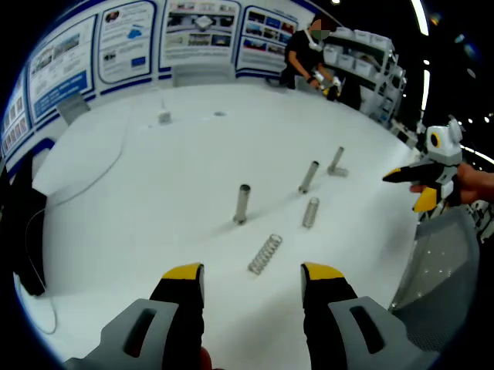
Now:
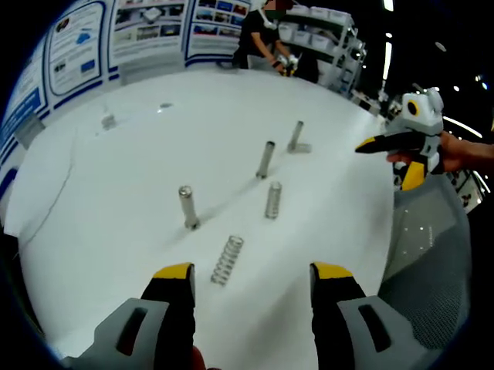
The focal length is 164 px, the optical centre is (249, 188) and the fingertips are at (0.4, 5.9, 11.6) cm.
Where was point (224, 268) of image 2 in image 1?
[261, 261]
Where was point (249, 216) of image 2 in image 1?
[289, 222]
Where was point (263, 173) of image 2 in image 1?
[305, 189]
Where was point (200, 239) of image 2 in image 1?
[244, 234]
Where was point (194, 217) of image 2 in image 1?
[243, 214]
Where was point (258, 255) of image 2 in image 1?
[292, 255]
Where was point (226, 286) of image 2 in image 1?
[260, 276]
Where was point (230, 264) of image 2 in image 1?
[267, 258]
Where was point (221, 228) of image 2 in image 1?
[264, 228]
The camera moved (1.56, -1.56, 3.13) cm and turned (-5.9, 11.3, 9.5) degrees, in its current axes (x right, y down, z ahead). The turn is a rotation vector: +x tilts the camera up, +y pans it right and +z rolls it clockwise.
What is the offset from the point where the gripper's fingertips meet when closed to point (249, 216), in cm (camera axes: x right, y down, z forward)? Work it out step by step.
In image 1: (289, 222)
Lens distortion: small
Corrected for the turn = (289, 222) rotated by (5.9, -11.3, -9.5) degrees = (259, 200)
Parallax in y = 200 - 216 = -16 px
Pixels from centre = 200 - 188 = 12 px
Depth = (focal length * move down - pixels from centre * move ahead) / parallax = (164 * (-1.56) - 12 * 3.13) / (-16) = (-255.84 - 37.56) / (-16) = -293.4 / (-16) = 18.3 cm
Right of the camera = (x - centre x) * depth / focal length = (249 - 249) * 18.3 / 164 = 0.0 cm
Down from the camera = (y - centre y) * depth / focal length = (216 - 188) * 18.3 / 164 = 3.1 cm
Offset = (right, down, depth) - fingertips = (0.0, 3.1, 18.3) - (0.4, 5.9, 11.6) = (-0.4, -2.8, 6.7) cm
Between the fingers? no
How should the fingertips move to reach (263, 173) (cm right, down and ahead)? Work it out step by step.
In image 1: (305, 189)
Lens distortion: small
Corrected for the turn = (305, 189) rotated by (5.9, -11.3, -9.5) degrees = (269, 166)
Parallax in y = 166 - 173 = -7 px, too small to triangulate
Estimated depth: about 23.3 cm
Right of the camera = (x - centre x) * depth / focal length = (263 - 249) * 23.3 / 164 = 2.0 cm
Down from the camera = (y - centre y) * depth / focal length = (173 - 188) * 23.3 / 164 = -2.1 cm
Offset = (right, down, depth) - fingertips = (2.0, -2.1, 23.3) - (0.4, 5.9, 11.6) = (1.6, -8.0, 11.7) cm
Between the fingers? no
